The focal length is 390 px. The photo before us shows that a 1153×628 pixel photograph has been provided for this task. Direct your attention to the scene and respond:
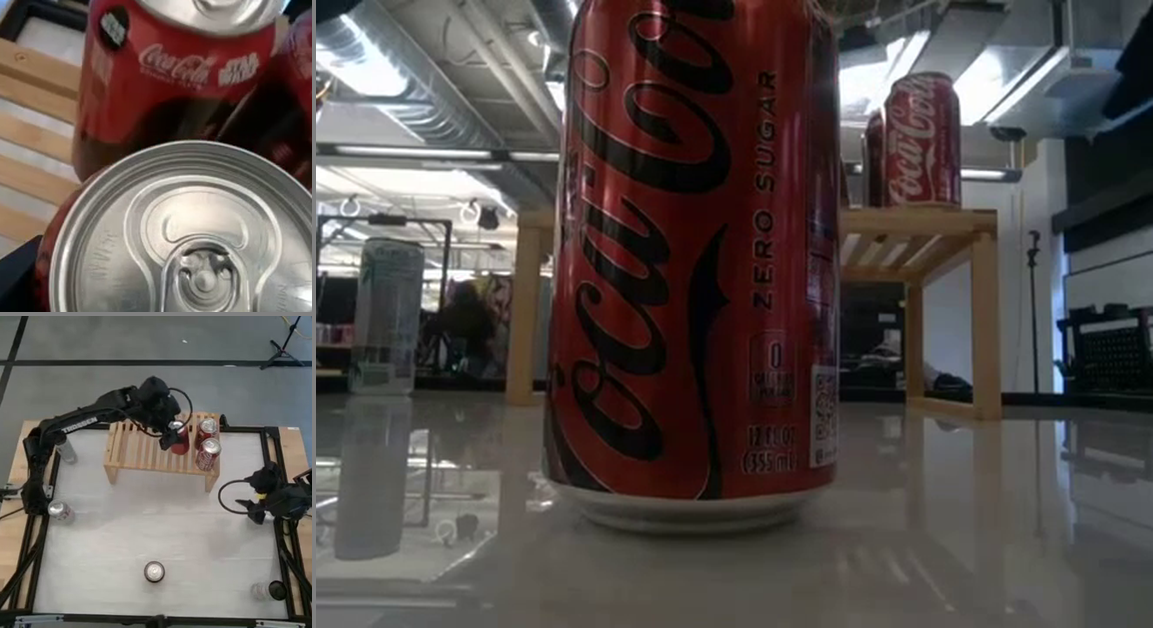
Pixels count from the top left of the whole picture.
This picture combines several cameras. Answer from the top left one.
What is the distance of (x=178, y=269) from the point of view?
0.072m

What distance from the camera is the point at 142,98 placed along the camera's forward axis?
13.0cm

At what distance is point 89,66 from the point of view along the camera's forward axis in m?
0.142

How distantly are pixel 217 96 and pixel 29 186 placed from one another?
4.86 inches

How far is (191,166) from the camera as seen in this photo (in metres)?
0.083

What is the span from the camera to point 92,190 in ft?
0.255

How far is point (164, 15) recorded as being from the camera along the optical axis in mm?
114

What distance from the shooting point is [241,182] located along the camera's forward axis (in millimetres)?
83

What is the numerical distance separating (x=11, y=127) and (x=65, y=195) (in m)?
0.054

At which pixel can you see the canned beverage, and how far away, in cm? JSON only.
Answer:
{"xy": [200, 269], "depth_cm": 7.2}

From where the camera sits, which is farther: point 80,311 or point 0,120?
point 0,120

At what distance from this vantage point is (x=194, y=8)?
0.118 m

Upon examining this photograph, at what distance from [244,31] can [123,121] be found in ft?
0.163

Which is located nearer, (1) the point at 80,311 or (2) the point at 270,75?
(1) the point at 80,311

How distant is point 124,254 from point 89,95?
0.089 metres

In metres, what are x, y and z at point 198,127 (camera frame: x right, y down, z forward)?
(0.015, -0.010, 0.142)

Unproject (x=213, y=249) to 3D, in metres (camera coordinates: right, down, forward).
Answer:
(0.011, 0.018, 0.074)

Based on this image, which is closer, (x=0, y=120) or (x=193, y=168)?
(x=193, y=168)
